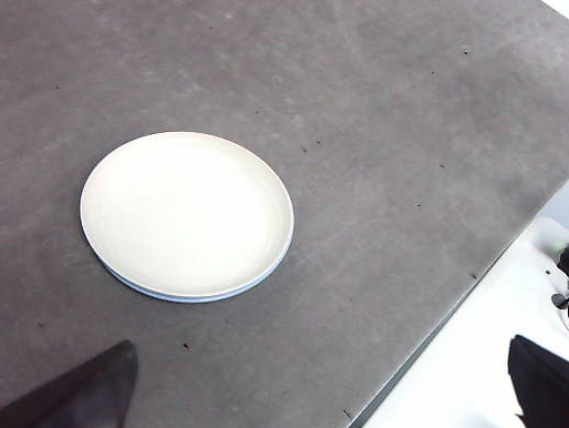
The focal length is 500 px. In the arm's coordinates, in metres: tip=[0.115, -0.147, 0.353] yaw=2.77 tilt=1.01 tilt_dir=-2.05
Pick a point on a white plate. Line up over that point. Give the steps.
White plate: pixel (185, 214)
Going straight down, the gripper lands: below the image
Offset right in the image ≈ -0.093 m
Offset up in the image ≈ 0.278 m
Image right, in the arm's axes = (cos(yaw), sin(yaw)) = (cos(2.77), sin(2.77)) = (-0.932, 0.363)
Image up, in the arm's axes = (-sin(yaw), cos(yaw)) = (-0.363, -0.932)
Move = offset right × image right + offset up × image up = -0.093 × (-0.932, 0.363) + 0.278 × (-0.363, -0.932) = (-0.014, -0.293) m
New position = tip + move = (0.115, -0.147) + (-0.014, -0.293) = (0.101, -0.440) m
Length of the move = √((-0.014)² + (-0.293)²) = 0.293 m
Lined up already (within 0.02 m)? 0.293 ≥ 0.02, so no
